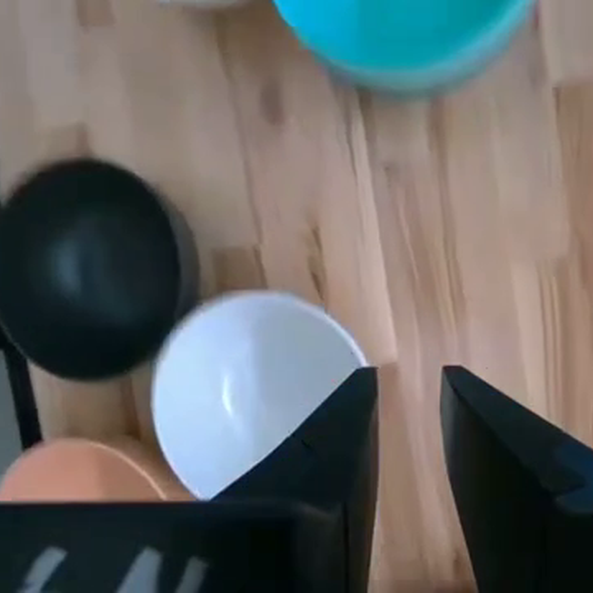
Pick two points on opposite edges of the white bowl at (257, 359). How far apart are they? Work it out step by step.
True size: about 13.8 cm
Edge pixels: (161, 447), (314, 305)
Apparent size = sqrt((314 - 161)^2 + (447 - 305)^2) = 209 px
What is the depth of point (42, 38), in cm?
43.4
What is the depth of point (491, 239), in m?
0.385
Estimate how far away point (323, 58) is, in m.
0.288
